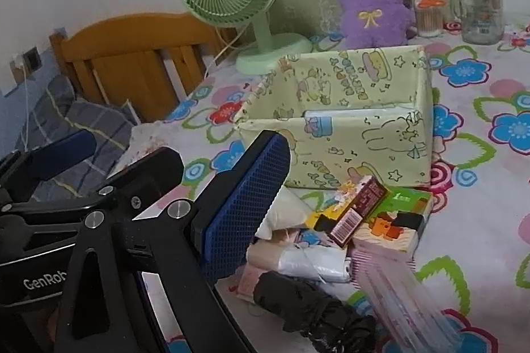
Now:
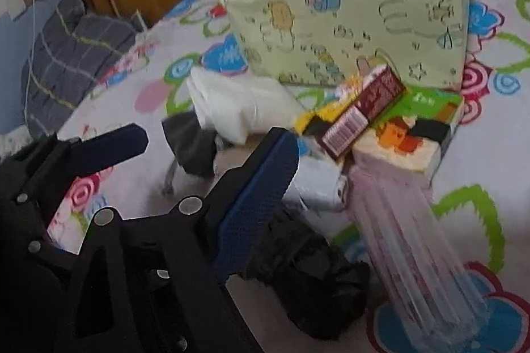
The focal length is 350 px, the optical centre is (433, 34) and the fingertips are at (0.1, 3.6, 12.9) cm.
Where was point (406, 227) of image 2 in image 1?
[398, 289]
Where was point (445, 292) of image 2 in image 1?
[430, 329]
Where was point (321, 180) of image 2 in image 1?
[332, 262]
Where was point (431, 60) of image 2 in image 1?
[405, 167]
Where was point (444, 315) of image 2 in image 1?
[430, 344]
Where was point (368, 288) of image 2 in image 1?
[375, 333]
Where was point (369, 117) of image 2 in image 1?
[362, 215]
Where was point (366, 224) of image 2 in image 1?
[369, 289]
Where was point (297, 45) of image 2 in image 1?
[300, 160]
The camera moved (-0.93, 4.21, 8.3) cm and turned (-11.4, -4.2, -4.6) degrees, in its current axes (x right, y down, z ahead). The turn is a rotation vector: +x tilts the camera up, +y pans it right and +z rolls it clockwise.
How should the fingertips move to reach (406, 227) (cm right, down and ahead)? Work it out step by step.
Same point in image 1: (398, 289)
Lens distortion: too large to triangulate
Depth by eye ≈ 17.3 cm
Right of the camera ≈ -1.5 cm
Down from the camera ≈ 10.7 cm
From the fingertips = (right, down, depth) - fingertips = (-1.5, 10.7, 17.3) - (0.1, 3.6, 12.9) = (-1.6, 7.1, 4.4) cm
Would closing now pinch that exact spot? no
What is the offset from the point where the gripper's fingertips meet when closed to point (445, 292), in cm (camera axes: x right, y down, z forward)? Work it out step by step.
Same point in image 1: (430, 329)
Lens distortion: too large to triangulate
Depth by eye ≈ 13.9 cm
Right of the camera ≈ 0.6 cm
Down from the camera ≈ 12.8 cm
From the fingertips = (right, down, depth) - fingertips = (0.6, 12.8, 13.9) - (0.1, 3.6, 12.9) = (0.5, 9.2, 1.0) cm
Would closing now pinch that exact spot? no
